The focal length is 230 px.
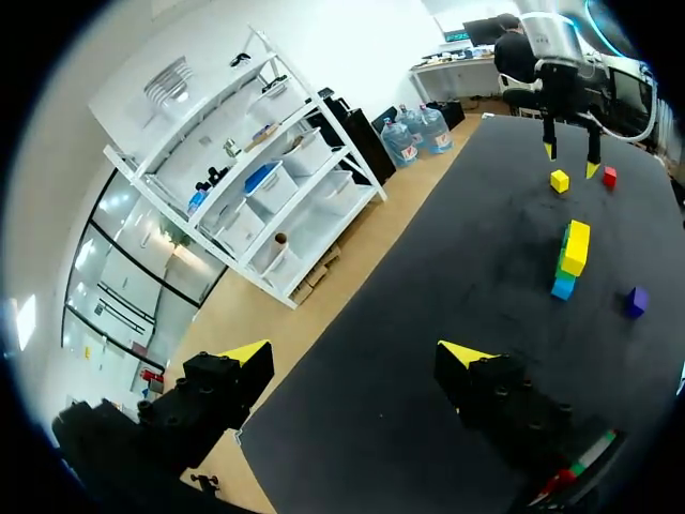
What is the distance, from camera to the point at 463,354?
8.3 centimetres

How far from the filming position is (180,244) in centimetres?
225.1

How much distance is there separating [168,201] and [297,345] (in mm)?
1353

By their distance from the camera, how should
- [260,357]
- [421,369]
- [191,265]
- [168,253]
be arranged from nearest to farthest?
[260,357]
[421,369]
[168,253]
[191,265]

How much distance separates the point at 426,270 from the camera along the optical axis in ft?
1.217

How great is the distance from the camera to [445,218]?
41.2 centimetres

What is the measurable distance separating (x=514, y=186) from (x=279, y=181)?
47.41 inches

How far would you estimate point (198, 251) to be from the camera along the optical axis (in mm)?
2440

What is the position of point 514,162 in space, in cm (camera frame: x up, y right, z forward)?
(23.3, 37.7, 38.9)

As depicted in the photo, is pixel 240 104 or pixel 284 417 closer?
pixel 284 417

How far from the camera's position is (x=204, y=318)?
229.8 cm

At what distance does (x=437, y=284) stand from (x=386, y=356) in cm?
13.9

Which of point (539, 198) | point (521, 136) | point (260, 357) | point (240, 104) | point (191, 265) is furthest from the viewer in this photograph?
point (191, 265)

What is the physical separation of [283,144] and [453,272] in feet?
5.474

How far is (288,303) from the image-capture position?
153.0cm

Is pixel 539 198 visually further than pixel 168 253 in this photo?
No

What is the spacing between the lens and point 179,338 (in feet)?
7.967

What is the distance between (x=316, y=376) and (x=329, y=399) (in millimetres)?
53

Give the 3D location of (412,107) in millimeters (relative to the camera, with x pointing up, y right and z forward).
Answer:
(1781, 688, 2097)

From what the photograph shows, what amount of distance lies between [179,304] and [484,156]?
3.406 metres

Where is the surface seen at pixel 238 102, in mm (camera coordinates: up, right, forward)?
(1177, -848, 1192)

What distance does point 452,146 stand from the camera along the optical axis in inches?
66.35

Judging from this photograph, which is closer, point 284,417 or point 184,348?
point 284,417
